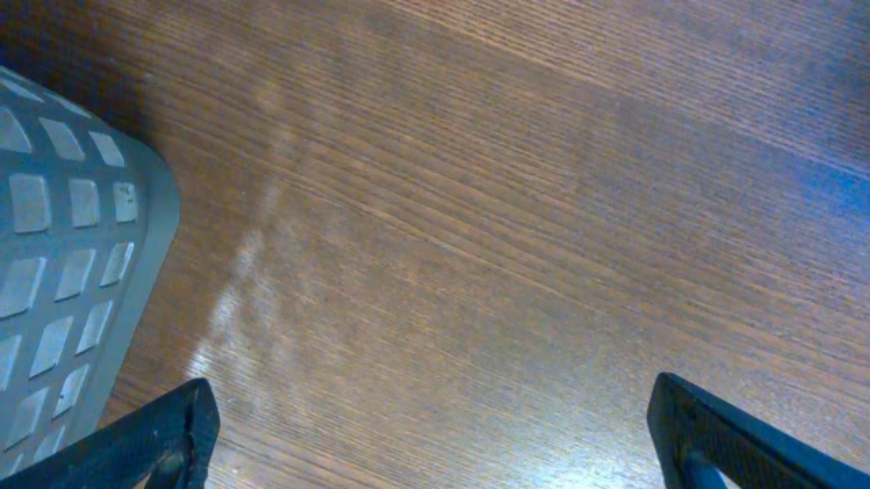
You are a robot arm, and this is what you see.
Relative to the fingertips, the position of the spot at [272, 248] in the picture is higher.
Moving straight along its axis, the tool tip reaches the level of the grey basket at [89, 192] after 9.8 centimeters.
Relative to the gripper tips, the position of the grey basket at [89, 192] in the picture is higher.
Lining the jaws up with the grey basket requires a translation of 14.0 centimeters left and 1.4 centimeters up.
